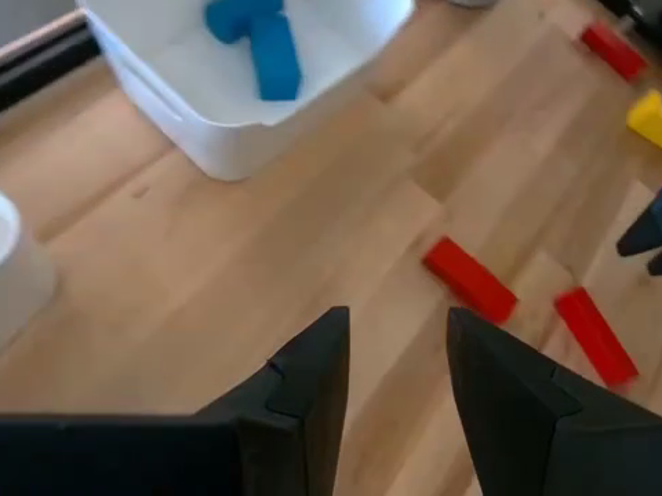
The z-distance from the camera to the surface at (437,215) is 14.2 inches.
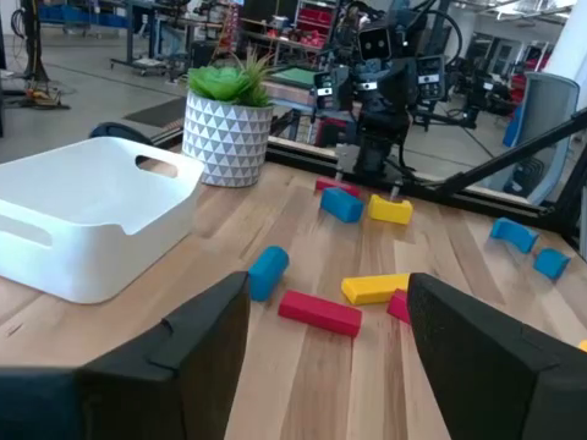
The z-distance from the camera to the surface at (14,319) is 12.0 inches.
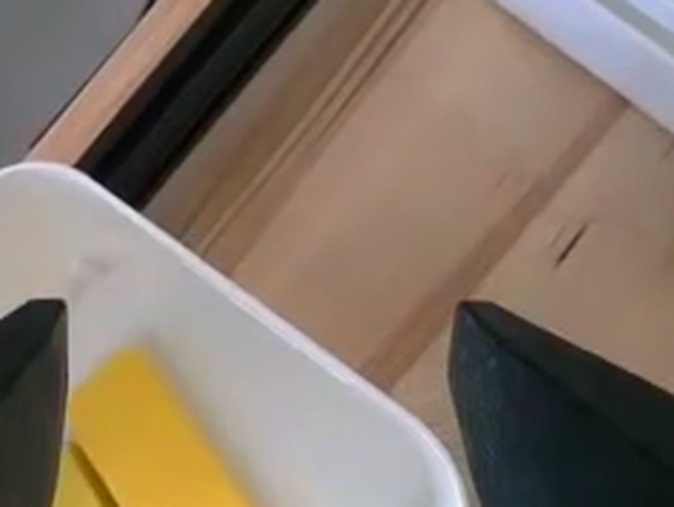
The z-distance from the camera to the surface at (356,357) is 10.9 inches.
